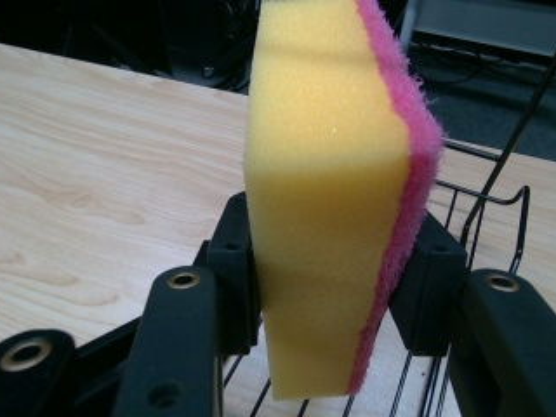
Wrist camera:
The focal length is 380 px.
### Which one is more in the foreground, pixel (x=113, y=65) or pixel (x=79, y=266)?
pixel (x=79, y=266)

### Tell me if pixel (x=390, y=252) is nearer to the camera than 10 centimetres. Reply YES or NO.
YES

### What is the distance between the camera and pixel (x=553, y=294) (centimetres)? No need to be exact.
about 23 centimetres

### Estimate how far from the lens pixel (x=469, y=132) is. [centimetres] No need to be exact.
about 136 centimetres

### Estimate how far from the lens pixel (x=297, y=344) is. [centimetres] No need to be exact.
about 9 centimetres

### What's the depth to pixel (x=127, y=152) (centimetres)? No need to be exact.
about 33 centimetres

